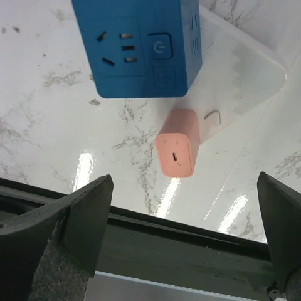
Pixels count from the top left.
> What's the horizontal offset of the pink block at (178, 152) from the tool tip in this view?
Left 0.2 in.
> How far is the white strip at (246, 63) in front of your fingers, counting only the direction they point?
3.4 in.
> Does the ray from the fingers go within 1 in of the white strip at (246, 63)? Yes or no?
No.
> Is the blue cube at (140, 47) beyond where the jaws end up after a 3 in advance along their pointing direction? Yes or no?
No.
> How far do I shift left or right to line up with the blue cube at (140, 47)?
Left 0.9 in.
